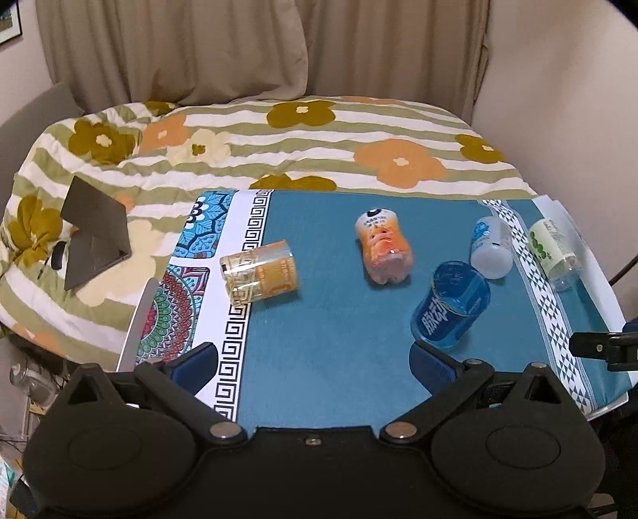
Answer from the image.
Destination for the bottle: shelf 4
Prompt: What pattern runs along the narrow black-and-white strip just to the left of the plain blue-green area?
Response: A Greek key pattern

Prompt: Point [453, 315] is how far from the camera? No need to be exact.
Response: 25 cm

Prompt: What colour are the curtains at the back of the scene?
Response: The curtains are greyish beige.

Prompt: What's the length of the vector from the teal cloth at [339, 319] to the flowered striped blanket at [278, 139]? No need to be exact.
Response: 80 cm

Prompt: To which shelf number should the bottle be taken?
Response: The bottle should be taken to shelf 4.

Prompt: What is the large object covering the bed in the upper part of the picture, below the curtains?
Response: It is a blanket or bedspread.

